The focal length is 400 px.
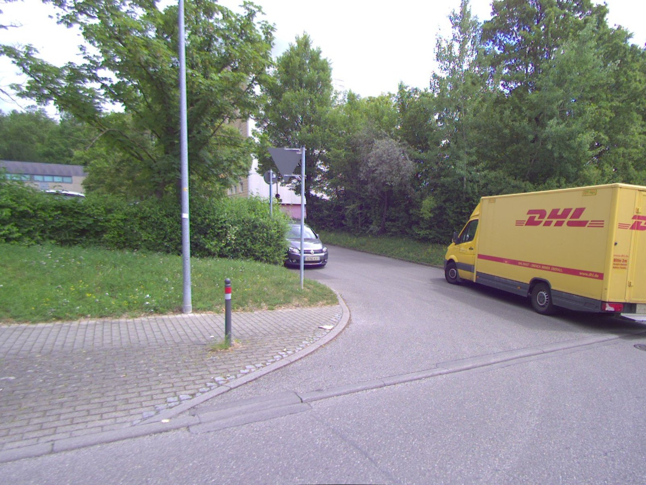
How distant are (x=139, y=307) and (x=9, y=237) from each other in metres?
4.55

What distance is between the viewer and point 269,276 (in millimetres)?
9352

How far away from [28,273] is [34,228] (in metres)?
2.69

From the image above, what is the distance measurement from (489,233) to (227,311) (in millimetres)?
7322

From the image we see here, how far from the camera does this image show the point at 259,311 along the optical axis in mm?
7302

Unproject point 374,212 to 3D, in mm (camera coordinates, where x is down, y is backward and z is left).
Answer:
(-1694, -23246, -3078)

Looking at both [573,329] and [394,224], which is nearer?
[573,329]

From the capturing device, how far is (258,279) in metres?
8.96

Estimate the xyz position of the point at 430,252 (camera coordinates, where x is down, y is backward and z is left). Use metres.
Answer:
(0.44, -17.63, -4.84)

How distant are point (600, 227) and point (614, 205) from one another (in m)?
0.46

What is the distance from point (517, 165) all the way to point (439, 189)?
11.8ft

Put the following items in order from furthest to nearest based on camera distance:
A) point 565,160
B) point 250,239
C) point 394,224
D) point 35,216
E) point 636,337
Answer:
point 394,224
point 565,160
point 250,239
point 35,216
point 636,337

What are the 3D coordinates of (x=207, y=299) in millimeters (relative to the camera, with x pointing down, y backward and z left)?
(1014, -7490, 2127)

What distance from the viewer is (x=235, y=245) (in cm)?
1150

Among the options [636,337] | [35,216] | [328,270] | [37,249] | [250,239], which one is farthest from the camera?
[328,270]

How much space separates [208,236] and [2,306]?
17.3 feet

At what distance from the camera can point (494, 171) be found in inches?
622

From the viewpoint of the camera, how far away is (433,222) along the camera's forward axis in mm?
19192

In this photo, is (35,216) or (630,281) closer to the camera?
(630,281)

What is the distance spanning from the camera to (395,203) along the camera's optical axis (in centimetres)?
2302

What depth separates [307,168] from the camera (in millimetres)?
27302

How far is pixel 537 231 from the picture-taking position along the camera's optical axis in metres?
8.79

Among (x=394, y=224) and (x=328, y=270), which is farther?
(x=394, y=224)
